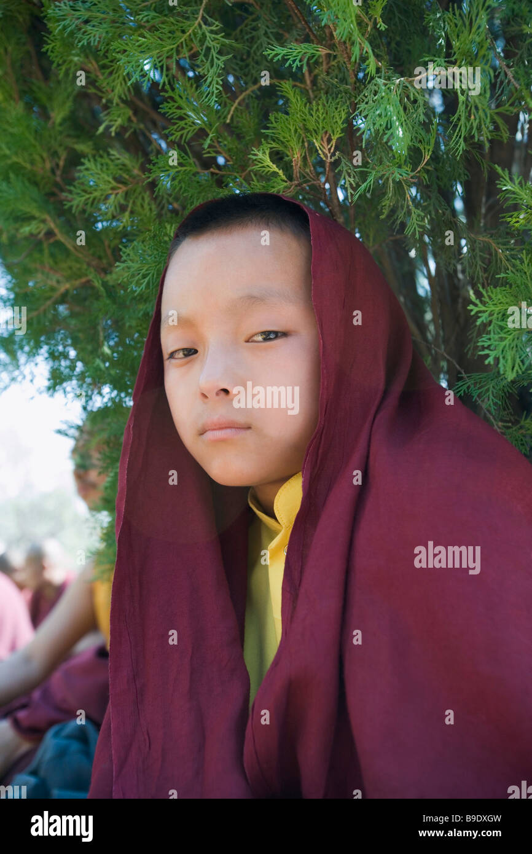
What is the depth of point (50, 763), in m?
0.99
